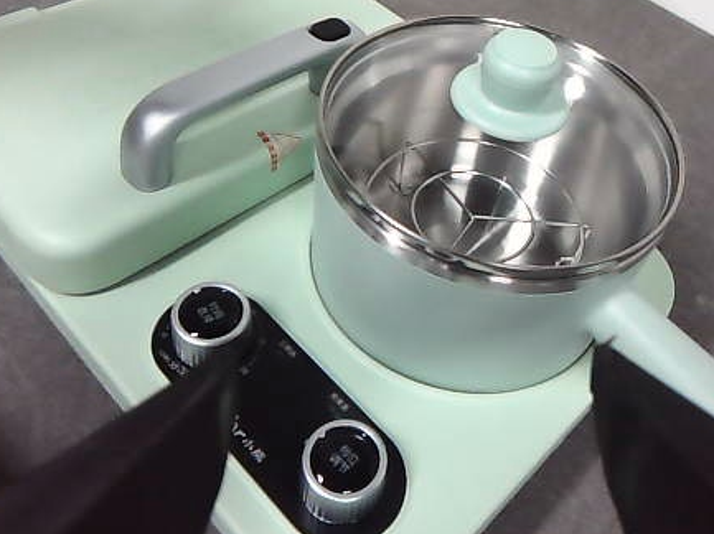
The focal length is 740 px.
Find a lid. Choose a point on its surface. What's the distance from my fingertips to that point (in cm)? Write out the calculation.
Where the fingertips would meet: pixel (419, 372), depth ≈ 12.3 cm
Lid: pixel (450, 187), depth ≈ 38.3 cm
Forward = object depth - fingertip depth = 38.3 - 12.3 = 26.0 cm
Right of the fingertips ≈ 1.8 cm
Down from the fingertips ≈ -3.3 cm
Distance = √(forward² + right² + down²) = √(26.0² + 1.8² + (-3.3)²) = 26.3 cm
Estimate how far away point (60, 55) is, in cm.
39.8
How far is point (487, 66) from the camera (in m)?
0.291
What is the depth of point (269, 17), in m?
0.448
